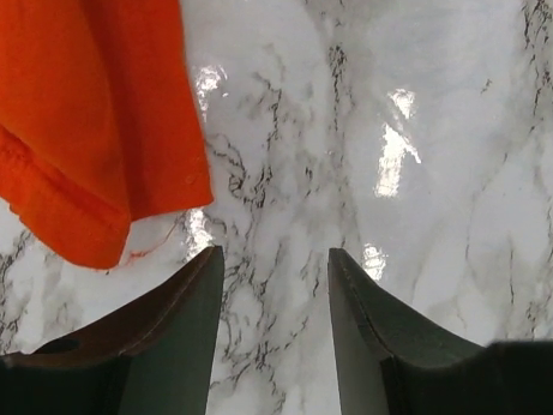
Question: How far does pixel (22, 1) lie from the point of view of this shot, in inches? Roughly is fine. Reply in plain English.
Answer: In this image, the depth of pixel (22, 1) is roughly 5 in.

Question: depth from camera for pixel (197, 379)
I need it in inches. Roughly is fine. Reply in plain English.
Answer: The distance between the lens and pixel (197, 379) is 4 in.

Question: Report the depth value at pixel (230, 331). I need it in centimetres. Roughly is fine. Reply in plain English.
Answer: The camera sees pixel (230, 331) at a depth of 21 cm.

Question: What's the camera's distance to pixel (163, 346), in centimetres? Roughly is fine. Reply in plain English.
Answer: Looking through the camera, pixel (163, 346) is about 8 cm away.

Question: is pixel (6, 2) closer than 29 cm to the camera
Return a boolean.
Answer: true

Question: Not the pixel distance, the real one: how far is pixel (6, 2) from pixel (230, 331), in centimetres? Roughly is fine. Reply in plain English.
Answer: The Euclidean distance from pixel (6, 2) to pixel (230, 331) measures 15 cm.

